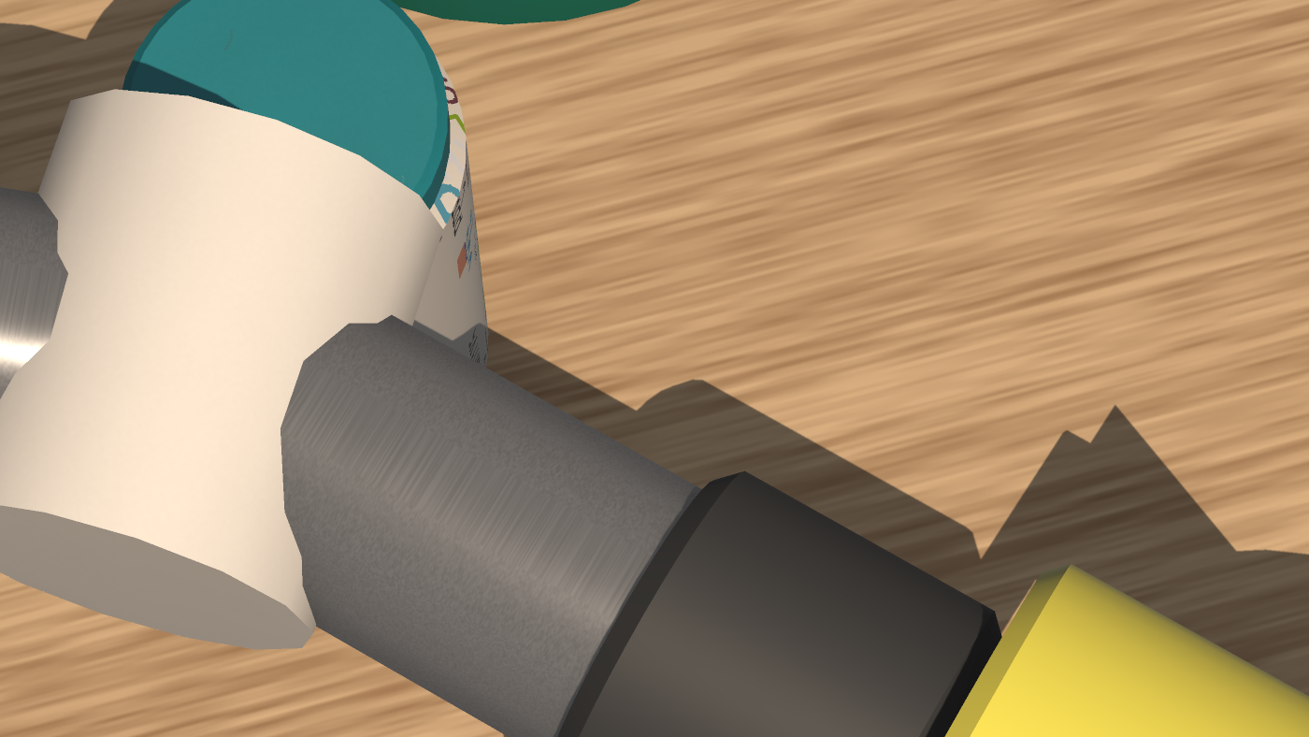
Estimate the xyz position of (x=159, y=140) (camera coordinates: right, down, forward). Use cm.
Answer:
(-6.5, -3.0, 53.7)

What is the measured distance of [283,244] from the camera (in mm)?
535

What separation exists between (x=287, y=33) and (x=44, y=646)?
18.6 centimetres

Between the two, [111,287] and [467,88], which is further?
[467,88]

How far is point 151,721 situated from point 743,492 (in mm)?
394

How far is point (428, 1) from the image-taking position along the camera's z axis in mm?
944

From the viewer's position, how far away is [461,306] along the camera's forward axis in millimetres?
852

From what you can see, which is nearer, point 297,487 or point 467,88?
point 297,487

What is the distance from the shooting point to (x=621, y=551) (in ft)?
1.732

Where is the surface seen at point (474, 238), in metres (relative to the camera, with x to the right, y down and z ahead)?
(-0.037, -0.027, 0.847)

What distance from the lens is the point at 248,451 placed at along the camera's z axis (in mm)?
528

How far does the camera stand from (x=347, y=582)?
534mm

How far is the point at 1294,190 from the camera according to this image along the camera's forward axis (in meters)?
0.941

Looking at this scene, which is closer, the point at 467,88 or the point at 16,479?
the point at 16,479

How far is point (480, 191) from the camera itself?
94.1cm

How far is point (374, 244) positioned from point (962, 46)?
42.6 centimetres

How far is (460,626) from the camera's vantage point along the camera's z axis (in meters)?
0.530

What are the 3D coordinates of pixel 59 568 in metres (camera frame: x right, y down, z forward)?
(-0.080, 0.027, 0.551)

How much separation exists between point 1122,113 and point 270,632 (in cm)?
43.7

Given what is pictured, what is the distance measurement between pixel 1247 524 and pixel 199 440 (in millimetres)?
437

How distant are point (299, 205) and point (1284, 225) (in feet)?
1.462
